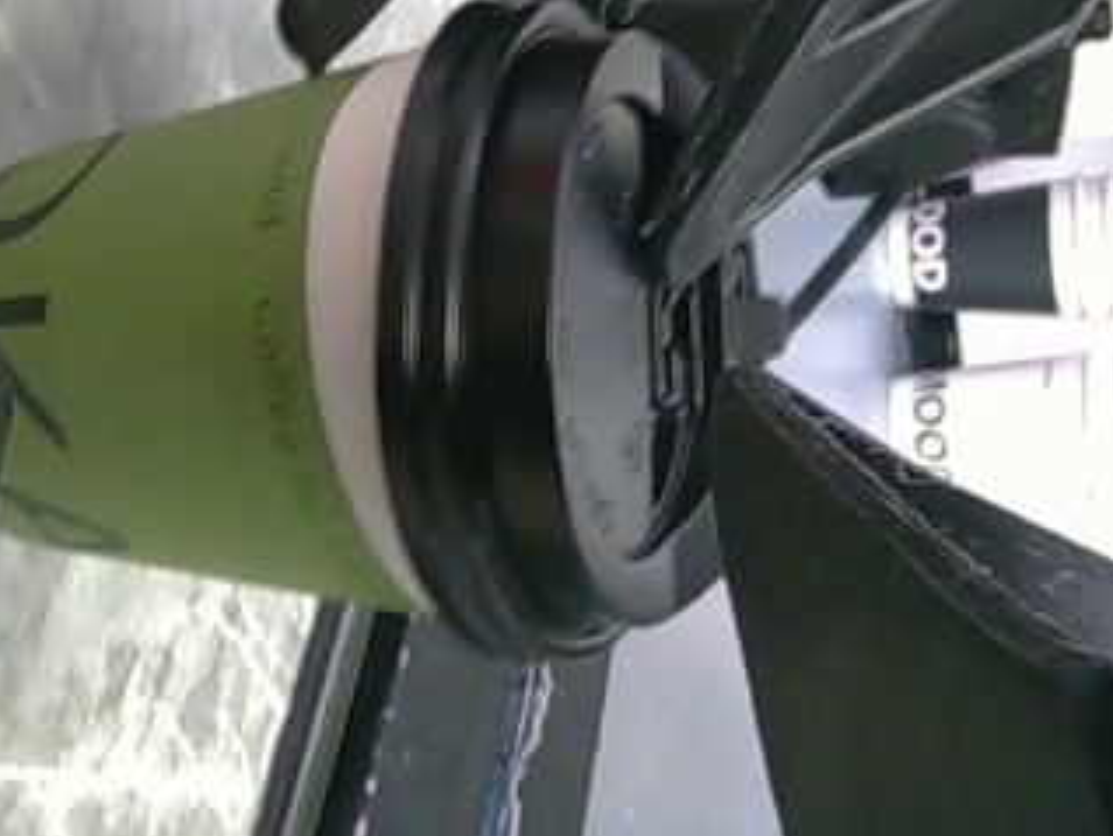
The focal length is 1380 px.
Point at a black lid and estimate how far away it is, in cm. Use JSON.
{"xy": [544, 379], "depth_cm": 15.2}
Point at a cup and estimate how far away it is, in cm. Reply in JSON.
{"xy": [334, 334], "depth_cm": 15.9}
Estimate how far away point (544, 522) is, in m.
0.158
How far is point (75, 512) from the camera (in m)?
0.197
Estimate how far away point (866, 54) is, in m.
0.185
